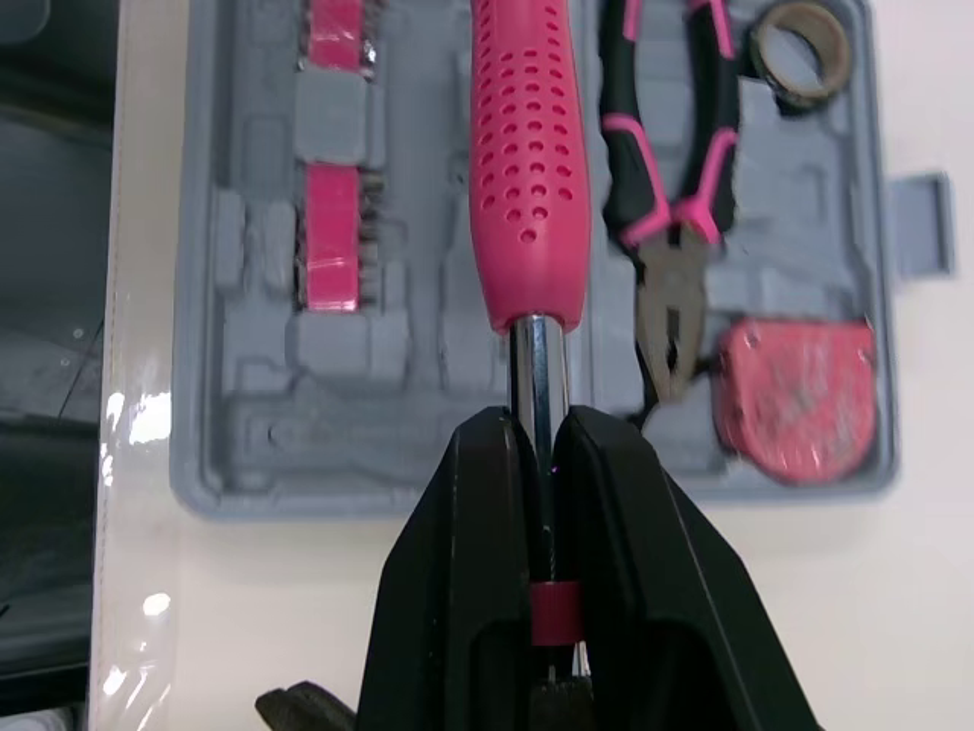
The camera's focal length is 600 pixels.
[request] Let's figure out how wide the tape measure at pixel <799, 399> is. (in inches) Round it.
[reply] around 2 inches
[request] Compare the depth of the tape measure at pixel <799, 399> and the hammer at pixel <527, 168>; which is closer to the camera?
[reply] the hammer
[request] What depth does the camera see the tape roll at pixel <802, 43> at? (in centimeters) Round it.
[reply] around 22 centimeters
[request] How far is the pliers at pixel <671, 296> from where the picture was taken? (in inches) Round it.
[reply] around 8 inches
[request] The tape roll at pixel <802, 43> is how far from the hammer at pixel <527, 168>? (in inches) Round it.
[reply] around 7 inches
